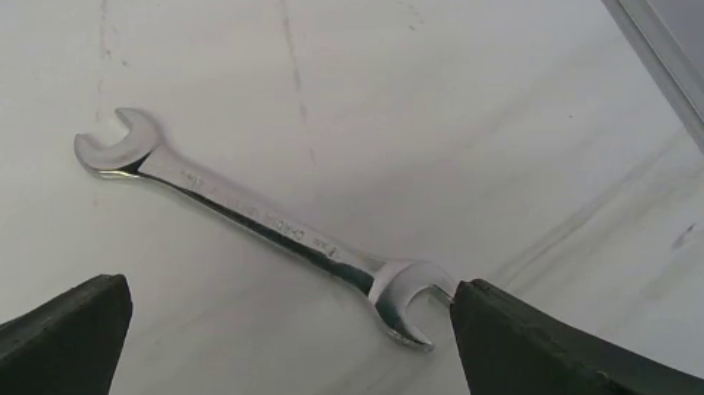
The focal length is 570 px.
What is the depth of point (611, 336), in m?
0.21
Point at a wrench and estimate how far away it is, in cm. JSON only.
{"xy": [389, 283], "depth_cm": 21.4}
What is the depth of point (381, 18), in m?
0.29
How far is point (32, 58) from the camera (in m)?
0.27
